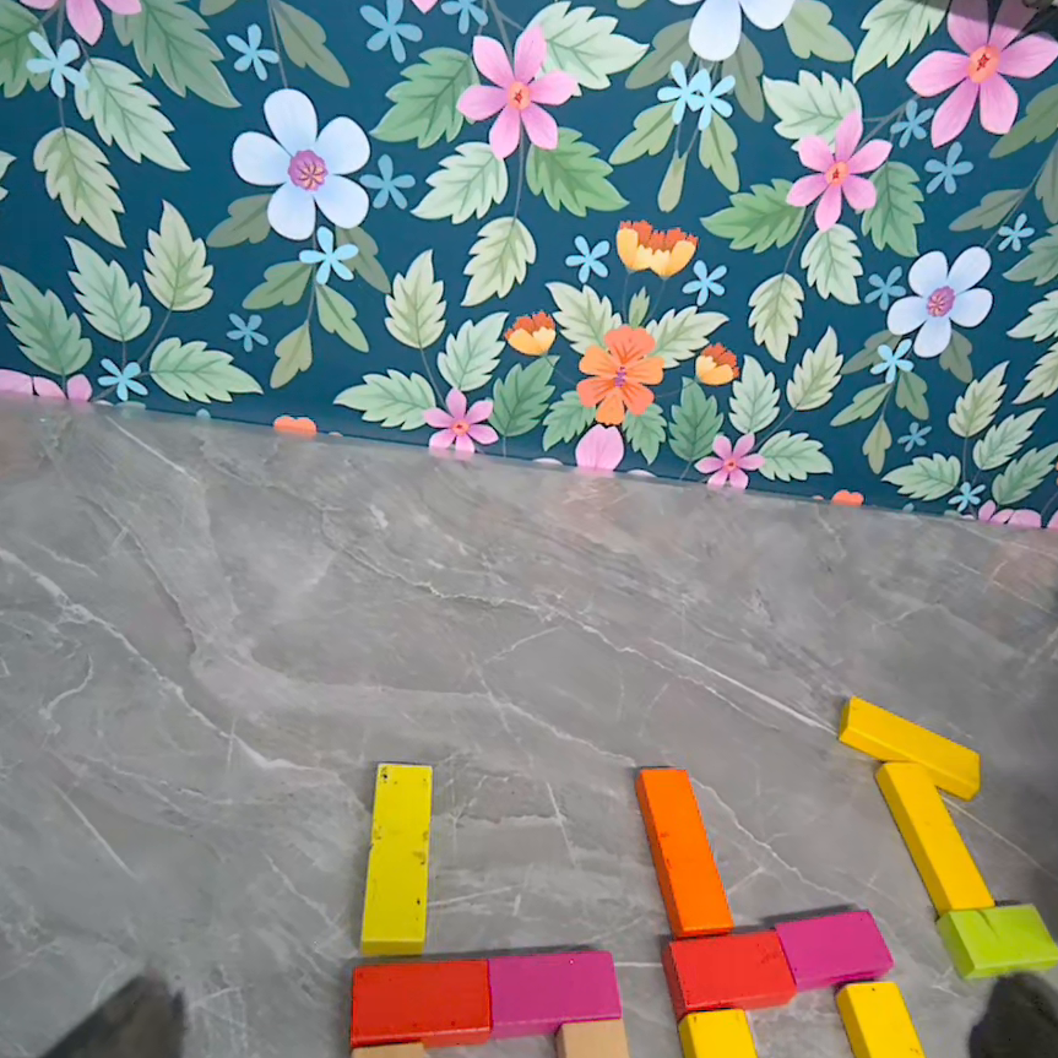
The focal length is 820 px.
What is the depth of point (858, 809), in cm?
51.3
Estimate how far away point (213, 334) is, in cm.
60.5
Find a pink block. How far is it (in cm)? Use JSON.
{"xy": [552, 991], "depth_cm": 37.7}
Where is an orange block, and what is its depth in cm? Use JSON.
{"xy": [666, 792], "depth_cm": 47.0}
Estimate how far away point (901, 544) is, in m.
0.738
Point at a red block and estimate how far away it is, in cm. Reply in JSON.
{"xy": [412, 1000], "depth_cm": 35.8}
